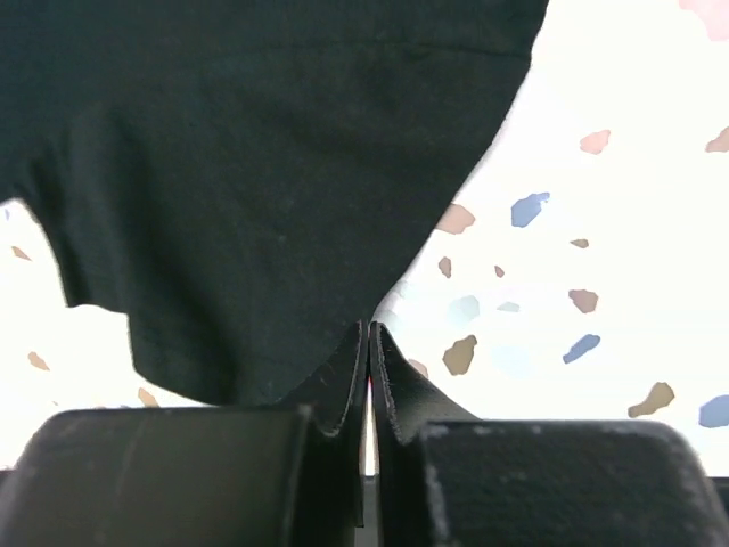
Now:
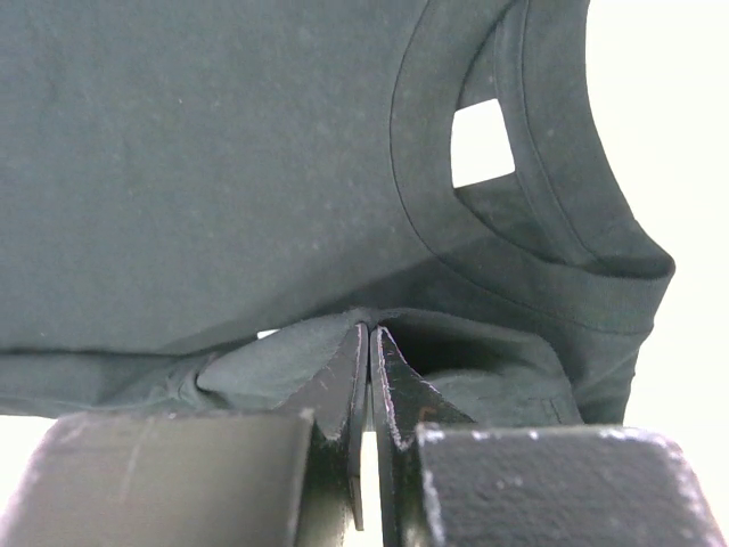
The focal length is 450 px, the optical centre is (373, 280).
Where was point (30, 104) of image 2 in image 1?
out of view
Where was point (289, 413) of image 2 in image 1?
on the gripper
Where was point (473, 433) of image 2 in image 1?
on the gripper
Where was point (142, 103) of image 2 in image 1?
out of view
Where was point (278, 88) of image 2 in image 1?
out of view
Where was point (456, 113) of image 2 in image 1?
out of view
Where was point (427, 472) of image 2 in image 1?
on the gripper
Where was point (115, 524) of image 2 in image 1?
on the gripper
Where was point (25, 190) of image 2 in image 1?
out of view
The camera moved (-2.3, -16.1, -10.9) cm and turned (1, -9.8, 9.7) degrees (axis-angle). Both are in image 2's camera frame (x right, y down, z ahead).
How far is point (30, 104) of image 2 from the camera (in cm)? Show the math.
In image 1: out of view, so can't triangulate
Estimated depth ≈ 27.6 cm
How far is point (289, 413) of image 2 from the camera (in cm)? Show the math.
In image 1: it moves with the camera, so can't triangulate
Estimated depth ≈ 3.5 cm
